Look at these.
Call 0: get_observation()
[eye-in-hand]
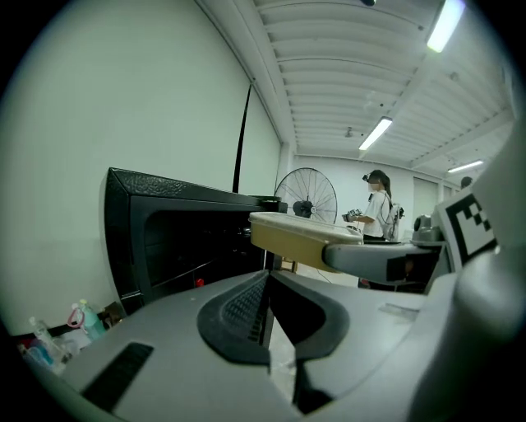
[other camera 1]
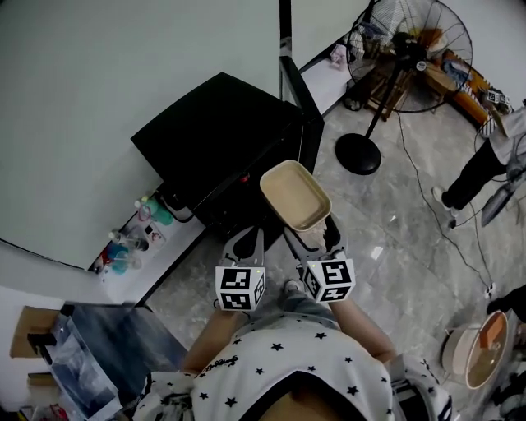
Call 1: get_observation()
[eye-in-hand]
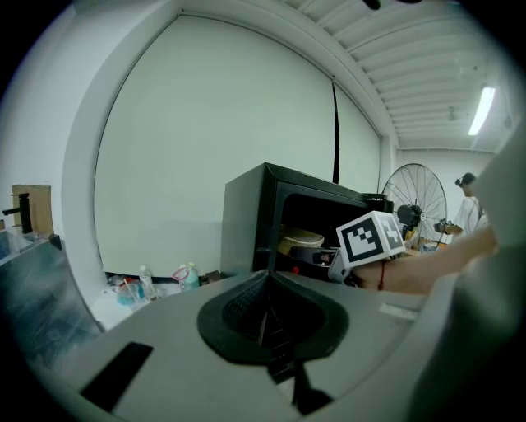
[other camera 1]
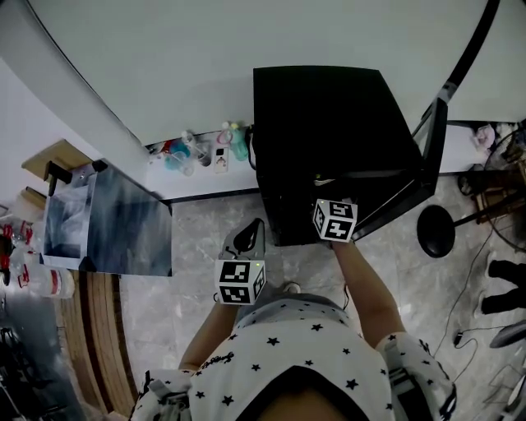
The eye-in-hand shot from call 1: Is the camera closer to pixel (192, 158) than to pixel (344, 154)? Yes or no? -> Yes
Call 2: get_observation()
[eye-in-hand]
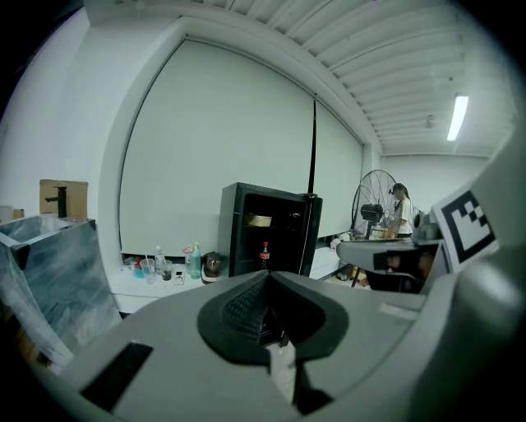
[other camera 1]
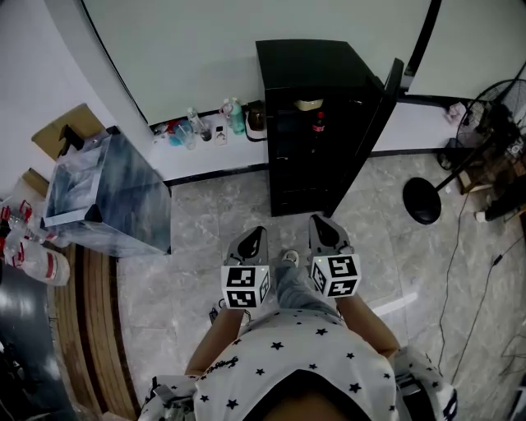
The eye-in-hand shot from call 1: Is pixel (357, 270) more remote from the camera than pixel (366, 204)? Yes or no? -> No
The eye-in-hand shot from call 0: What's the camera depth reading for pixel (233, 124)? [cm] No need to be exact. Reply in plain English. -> About 105 centimeters from the camera.
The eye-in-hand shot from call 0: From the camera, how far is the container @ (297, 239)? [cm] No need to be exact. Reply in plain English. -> Estimated at 14 centimeters.
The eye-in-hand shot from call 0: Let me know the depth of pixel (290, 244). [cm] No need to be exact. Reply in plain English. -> About 14 centimeters.
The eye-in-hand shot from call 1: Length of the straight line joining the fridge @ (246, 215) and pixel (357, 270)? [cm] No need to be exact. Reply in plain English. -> They're about 19 centimeters apart.
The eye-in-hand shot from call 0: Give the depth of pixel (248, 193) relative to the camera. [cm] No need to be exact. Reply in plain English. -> Somewhere near 152 centimeters.
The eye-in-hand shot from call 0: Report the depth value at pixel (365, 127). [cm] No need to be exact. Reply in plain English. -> It's roughly 193 centimeters from the lens.
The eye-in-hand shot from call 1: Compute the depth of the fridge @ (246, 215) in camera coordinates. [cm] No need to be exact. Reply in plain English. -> It's about 19 centimeters away.
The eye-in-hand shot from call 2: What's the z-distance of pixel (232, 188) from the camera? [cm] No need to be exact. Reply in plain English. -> Around 48 centimeters.
